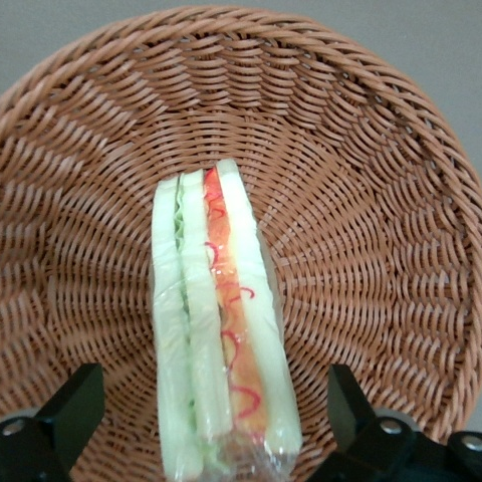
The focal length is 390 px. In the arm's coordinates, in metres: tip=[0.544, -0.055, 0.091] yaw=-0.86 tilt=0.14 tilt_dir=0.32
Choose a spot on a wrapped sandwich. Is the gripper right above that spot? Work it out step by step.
Wrapped sandwich: at (219, 320)
Going straight down, the gripper lands at: (218, 370)
Error right in the image ~ 0.000 m
Error up in the image ~ 0.023 m
Image right, in the arm's axes = (cos(yaw), sin(yaw)) = (cos(-0.86), sin(-0.86)) = (0.652, -0.758)
Image up, in the arm's axes = (-sin(yaw), cos(yaw)) = (0.758, 0.652)
Move = error right * image right + error up * image up = 0.000 * (0.652, -0.758) + 0.023 * (0.758, 0.652) = (0.017, 0.015) m
New position = tip + move = (0.544, -0.055) + (0.017, 0.015) = (0.561, -0.040) m
Length of the move = sqrt(0.017**2 + 0.015**2) = 0.023 m
Lined up (within 0.02 m)? 0.023 >= 0.02, so no
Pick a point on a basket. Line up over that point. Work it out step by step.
Basket: at (376, 201)
Going straight down, the gripper lands at: (218, 370)
Error right in the image ~ 0.096 m
Error up in the image ~ 0.076 m
Image right, in the arm's axes = (cos(yaw), sin(yaw)) = (cos(-0.86), sin(-0.86)) = (0.652, -0.758)
Image up, in the arm's axes = (-sin(yaw), cos(yaw)) = (0.758, 0.652)
Move = error right * image right + error up * image up = 0.096 * (0.652, -0.758) + 0.076 * (0.758, 0.652) = (0.120, -0.023) m
New position = tip + move = (0.544, -0.055) + (0.120, -0.023) = (0.664, -0.078) m
Length of the move = sqrt(0.120**2 + (-0.023)**2) = 0.122 m
Lined up before the move (within 0.02 m)? 0.122 >= 0.02, so no
